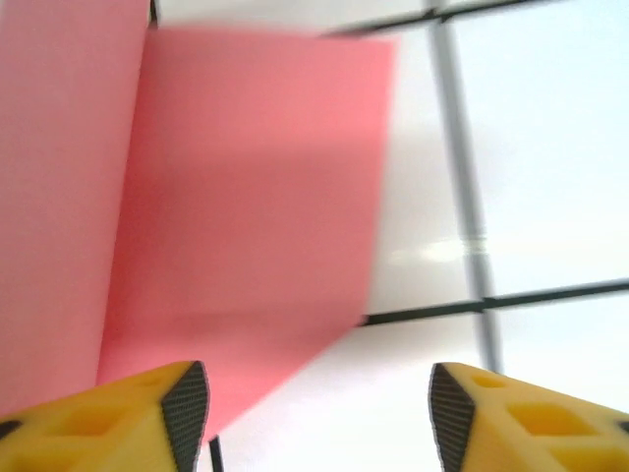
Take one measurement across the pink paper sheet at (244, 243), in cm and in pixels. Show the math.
Actual size ≈ 14.2 cm
Endpoints: (220, 428), (273, 34)
Size in pixels = √((273 − 220)² + (428 − 34)²) = 398 px
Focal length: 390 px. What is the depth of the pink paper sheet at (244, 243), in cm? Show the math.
Depth = focal length × actual size / size in pixels = 390 × 14.2 / 398 = 13.9 cm
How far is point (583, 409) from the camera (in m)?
0.067
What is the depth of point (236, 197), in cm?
13.9
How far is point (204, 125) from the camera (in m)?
0.139
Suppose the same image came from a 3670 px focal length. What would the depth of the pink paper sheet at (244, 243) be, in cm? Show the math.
Depth = focal length × actual size / size in pixels = 3670 × 14.2 / 398 = 130.9 cm
